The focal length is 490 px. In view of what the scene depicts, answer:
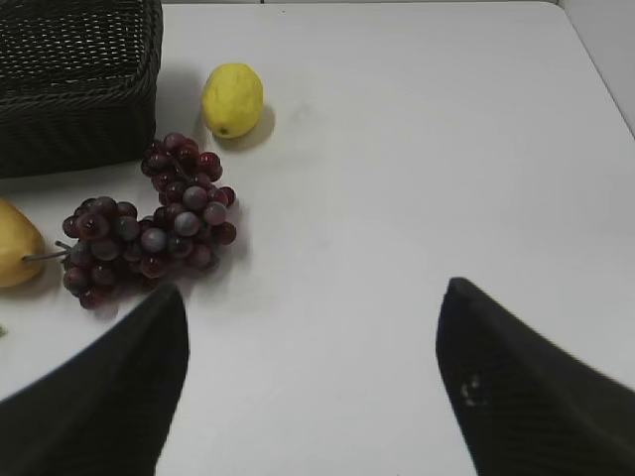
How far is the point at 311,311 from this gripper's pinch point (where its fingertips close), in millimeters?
257

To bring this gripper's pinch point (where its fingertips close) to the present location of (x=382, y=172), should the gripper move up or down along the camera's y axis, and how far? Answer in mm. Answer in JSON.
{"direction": "up", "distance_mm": 71}

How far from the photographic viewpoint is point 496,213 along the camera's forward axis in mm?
421

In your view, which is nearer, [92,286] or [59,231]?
[92,286]

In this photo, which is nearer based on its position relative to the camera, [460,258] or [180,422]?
[180,422]

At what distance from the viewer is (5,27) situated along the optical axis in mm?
510

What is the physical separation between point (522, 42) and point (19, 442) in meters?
0.625

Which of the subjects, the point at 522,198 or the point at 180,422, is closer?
the point at 180,422

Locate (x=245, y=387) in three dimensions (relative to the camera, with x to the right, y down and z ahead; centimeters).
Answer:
(-5.2, 11.7, 34.3)

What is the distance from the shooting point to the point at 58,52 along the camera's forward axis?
21.03 inches

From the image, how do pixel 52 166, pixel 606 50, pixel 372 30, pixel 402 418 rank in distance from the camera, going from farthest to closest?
pixel 372 30, pixel 606 50, pixel 52 166, pixel 402 418

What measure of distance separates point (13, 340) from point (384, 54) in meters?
0.464

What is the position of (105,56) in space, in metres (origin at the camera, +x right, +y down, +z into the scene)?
(-0.236, -0.181, 0.542)

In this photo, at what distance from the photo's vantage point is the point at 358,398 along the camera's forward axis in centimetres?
33.3

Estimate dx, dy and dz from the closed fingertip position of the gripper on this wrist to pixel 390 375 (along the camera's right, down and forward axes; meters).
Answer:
(0.050, 0.083, 0.220)

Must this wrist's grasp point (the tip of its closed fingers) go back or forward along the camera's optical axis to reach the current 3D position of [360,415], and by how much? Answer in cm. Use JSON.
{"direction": "forward", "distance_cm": 20.6}

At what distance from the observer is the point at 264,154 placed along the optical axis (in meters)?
0.480

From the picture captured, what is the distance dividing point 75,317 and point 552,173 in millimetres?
424

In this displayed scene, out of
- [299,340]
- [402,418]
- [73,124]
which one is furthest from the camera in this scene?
[73,124]

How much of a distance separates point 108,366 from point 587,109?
53.3cm

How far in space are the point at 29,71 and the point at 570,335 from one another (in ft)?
1.931

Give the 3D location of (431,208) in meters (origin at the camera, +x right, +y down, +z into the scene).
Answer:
(0.098, -0.010, 0.427)

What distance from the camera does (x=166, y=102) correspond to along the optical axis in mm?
533

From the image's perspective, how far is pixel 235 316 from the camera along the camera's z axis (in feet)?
1.234

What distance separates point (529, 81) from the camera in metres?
0.527

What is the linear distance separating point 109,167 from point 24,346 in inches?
7.15

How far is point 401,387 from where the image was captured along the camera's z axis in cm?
33.6
